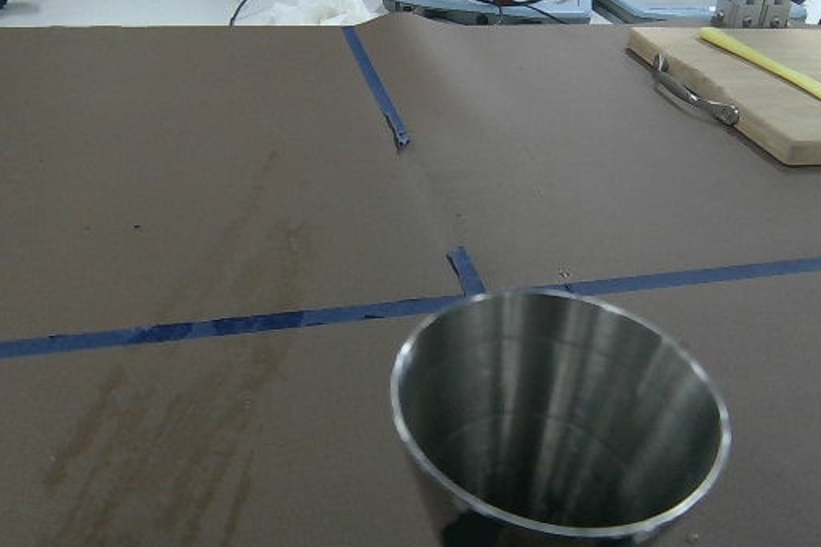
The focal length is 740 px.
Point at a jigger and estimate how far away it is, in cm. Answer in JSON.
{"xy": [562, 431], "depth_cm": 14.3}
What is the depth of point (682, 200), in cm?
41.8
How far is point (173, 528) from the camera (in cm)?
21.6
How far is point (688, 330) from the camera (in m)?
0.316
